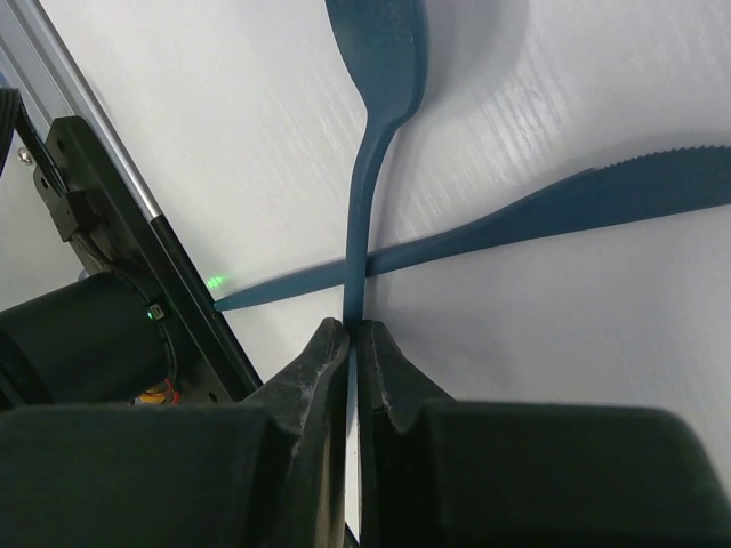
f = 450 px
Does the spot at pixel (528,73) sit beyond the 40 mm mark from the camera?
Yes
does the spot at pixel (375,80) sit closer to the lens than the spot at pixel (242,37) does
Yes
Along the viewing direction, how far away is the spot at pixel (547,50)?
92 mm
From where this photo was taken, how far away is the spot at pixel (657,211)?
91 mm
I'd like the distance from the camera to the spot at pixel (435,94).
109 mm
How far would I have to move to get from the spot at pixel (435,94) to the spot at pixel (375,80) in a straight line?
16 mm
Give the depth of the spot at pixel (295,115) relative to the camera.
136 mm
